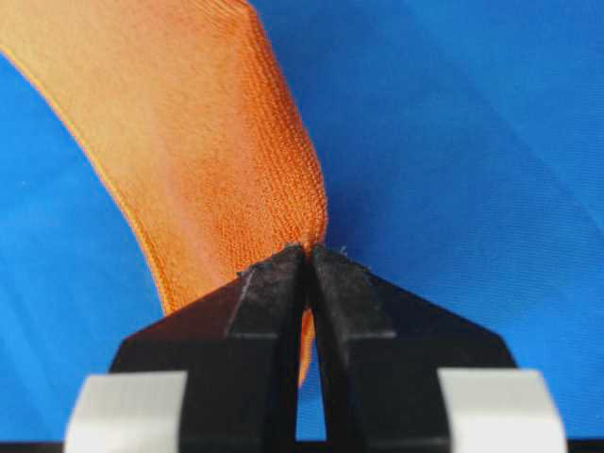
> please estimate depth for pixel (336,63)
0.314 m.
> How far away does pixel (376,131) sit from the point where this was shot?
0.305 m.
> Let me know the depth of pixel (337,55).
0.316 m.
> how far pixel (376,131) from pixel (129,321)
0.152 m.
